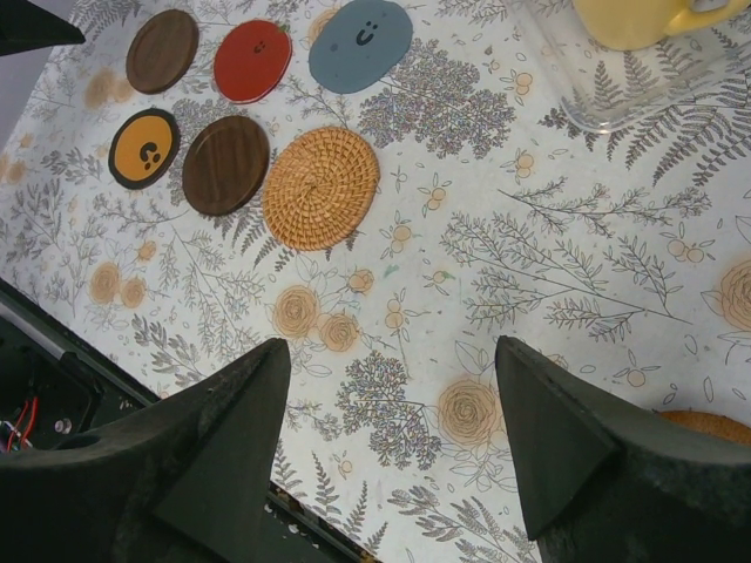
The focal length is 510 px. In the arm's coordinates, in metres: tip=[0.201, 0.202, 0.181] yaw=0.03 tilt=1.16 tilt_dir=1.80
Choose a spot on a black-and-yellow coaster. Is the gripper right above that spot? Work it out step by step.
Black-and-yellow coaster: pixel (146, 140)
Spot straight below the gripper: (513, 381)
Gap right in the picture ≈ -0.331 m
Gap up in the picture ≈ 0.233 m
Picture right, in the arm's axes = (cos(yaw), sin(yaw)) = (cos(0.03), sin(0.03)) = (1.000, 0.030)
Picture up, in the arm's axes = (-sin(yaw), cos(yaw)) = (-0.030, 1.000)
Move = gap right × picture right + gap up × picture up = -0.331 × (1.000, 0.030) + 0.233 × (-0.030, 1.000) = (-0.338, 0.223) m
Goal = tip + move = (0.201, 0.202) + (-0.338, 0.223) = (-0.137, 0.425) m
Distance to move = √((-0.338)² + 0.223²) = 0.405 m
Lined up (within 0.02 m)? 0.405 ≥ 0.02, so no
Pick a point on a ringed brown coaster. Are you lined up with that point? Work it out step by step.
Ringed brown coaster: pixel (322, 181)
Spot straight below the gripper: (513, 381)
Gap right in the picture ≈ -0.132 m
Gap up in the picture ≈ 0.152 m
Picture right, in the arm's axes = (cos(yaw), sin(yaw)) = (cos(0.03), sin(0.03)) = (1.000, 0.030)
Picture up, in the arm's axes = (-sin(yaw), cos(yaw)) = (-0.030, 1.000)
Move = gap right × picture right + gap up × picture up = -0.132 × (1.000, 0.030) + 0.152 × (-0.030, 1.000) = (-0.137, 0.148) m
Goal = tip + move = (0.201, 0.202) + (-0.137, 0.148) = (0.064, 0.350) m
Distance to move = √((-0.137)² + 0.148²) = 0.202 m
Lined up (within 0.02 m)? 0.202 ≥ 0.02, so no
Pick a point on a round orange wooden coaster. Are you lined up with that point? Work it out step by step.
Round orange wooden coaster: pixel (256, 47)
Spot straight below the gripper: (513, 381)
Gap right in the picture ≈ -0.206 m
Gap up in the picture ≈ 0.295 m
Picture right, in the arm's axes = (cos(yaw), sin(yaw)) = (cos(0.03), sin(0.03)) = (1.000, 0.030)
Picture up, in the arm's axes = (-sin(yaw), cos(yaw)) = (-0.030, 1.000)
Move = gap right × picture right + gap up × picture up = -0.206 × (1.000, 0.030) + 0.295 × (-0.030, 1.000) = (-0.215, 0.289) m
Goal = tip + move = (0.201, 0.202) + (-0.215, 0.289) = (-0.014, 0.491) m
Distance to move = √((-0.215)² + 0.289²) = 0.360 m
Lined up (within 0.02 m)? 0.360 ≥ 0.02, so no
